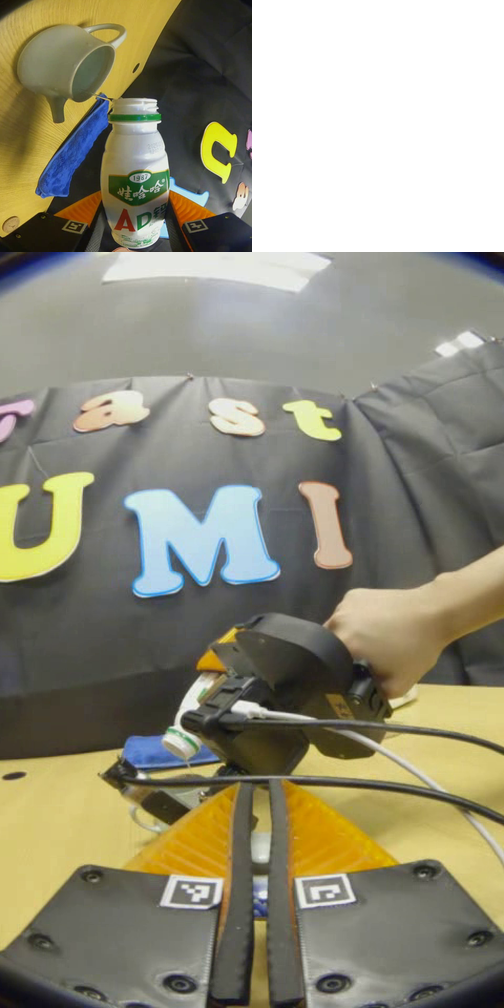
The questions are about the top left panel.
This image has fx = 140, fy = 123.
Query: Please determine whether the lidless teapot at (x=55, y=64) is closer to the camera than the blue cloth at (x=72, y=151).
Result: Yes
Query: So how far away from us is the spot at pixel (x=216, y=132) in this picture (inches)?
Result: It's roughly 22.8 in from the lens.
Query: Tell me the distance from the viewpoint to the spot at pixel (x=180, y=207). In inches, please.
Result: Maybe 3.2 in.
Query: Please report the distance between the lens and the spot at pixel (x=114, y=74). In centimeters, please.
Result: Around 36.8 cm.
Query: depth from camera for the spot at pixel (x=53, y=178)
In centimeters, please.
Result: I'd estimate 28.3 cm.
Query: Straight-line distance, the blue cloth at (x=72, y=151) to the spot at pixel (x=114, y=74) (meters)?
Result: Just about 0.276 m.
